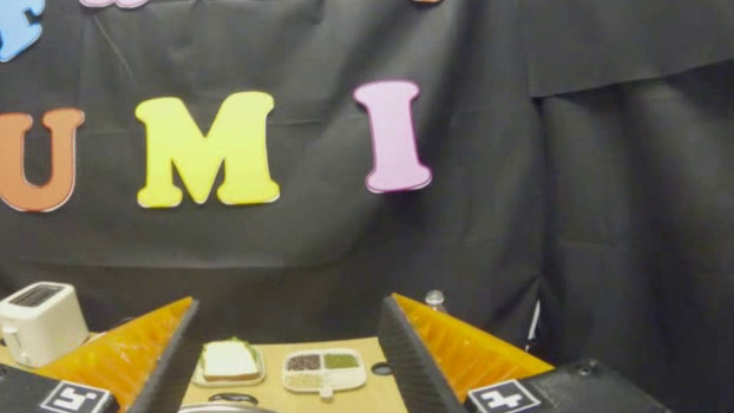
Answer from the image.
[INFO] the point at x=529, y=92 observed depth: 979 mm
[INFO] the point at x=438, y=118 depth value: 947 mm
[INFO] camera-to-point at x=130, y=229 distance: 818 mm
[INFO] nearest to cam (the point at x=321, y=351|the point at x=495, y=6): the point at x=321, y=351
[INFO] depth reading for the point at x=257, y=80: 878 mm
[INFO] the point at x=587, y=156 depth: 822 mm
